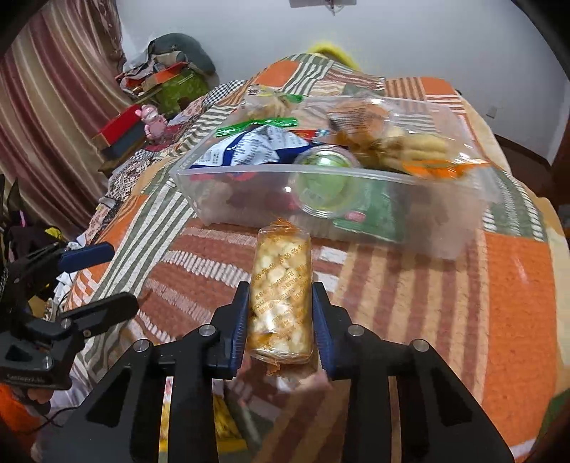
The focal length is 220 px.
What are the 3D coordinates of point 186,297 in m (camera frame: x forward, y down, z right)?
(0.176, 0.053, -0.080)

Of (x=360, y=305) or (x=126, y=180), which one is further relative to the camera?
(x=126, y=180)

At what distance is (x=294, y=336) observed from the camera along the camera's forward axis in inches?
3.58

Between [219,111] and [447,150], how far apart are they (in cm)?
63.4

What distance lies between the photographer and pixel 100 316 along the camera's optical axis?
85 mm

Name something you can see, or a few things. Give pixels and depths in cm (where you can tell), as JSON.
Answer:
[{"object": "blue-and-white foil bag", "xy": [249, 147], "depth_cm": 16.9}, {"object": "green-lidded cup", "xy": [325, 178], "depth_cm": 12.5}, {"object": "clear plastic bin", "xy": [249, 185]}]

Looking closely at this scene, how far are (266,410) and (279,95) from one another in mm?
281

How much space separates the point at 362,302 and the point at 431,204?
7.7cm

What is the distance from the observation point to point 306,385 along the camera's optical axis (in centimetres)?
11.0

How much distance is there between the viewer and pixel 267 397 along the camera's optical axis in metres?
0.109

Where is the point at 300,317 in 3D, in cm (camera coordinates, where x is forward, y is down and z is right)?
(9.6, 3.7, 1.0)

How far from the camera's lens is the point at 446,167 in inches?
3.28

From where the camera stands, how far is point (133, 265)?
242mm

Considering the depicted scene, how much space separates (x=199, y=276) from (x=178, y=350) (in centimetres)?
12.6

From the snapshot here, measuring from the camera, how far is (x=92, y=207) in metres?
1.217

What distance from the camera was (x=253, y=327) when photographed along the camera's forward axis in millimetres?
98

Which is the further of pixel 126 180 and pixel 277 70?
pixel 126 180

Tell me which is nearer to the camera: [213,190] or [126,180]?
[213,190]
